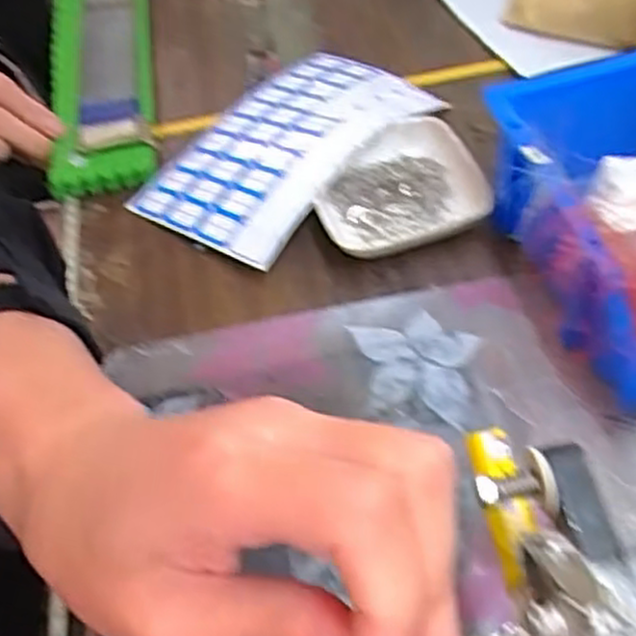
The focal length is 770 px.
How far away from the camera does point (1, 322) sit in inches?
11.35

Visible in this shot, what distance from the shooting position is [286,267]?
1.479 ft

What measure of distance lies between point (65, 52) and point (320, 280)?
0.310 meters

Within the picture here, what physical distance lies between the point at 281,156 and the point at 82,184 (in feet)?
0.433

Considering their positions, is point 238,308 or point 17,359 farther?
point 238,308

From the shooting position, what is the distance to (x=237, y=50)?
0.603 m

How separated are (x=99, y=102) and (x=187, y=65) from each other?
0.096 meters

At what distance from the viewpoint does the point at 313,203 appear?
18.06 inches

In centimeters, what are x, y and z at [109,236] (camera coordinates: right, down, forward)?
(-13.1, -5.1, 49.7)

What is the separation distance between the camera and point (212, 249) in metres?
0.473

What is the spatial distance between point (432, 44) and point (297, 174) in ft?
0.720

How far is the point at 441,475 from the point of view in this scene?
0.568 feet

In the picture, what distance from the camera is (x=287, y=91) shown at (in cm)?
55.2

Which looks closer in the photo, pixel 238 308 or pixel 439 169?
pixel 238 308

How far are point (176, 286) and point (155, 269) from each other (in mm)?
20

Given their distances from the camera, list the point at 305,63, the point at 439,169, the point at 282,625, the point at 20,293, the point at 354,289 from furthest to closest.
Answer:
the point at 305,63 > the point at 439,169 > the point at 354,289 > the point at 20,293 > the point at 282,625

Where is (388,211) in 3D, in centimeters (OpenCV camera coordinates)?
(4.4, -6.6, 47.7)

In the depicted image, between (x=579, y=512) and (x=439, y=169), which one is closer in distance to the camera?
(x=579, y=512)

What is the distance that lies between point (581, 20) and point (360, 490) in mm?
515

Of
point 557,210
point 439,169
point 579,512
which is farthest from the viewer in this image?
point 439,169

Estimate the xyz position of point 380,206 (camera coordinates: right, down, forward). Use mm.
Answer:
(39, -69, 478)

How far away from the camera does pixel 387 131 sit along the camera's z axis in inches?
19.44

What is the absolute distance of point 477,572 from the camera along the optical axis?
33.1 cm
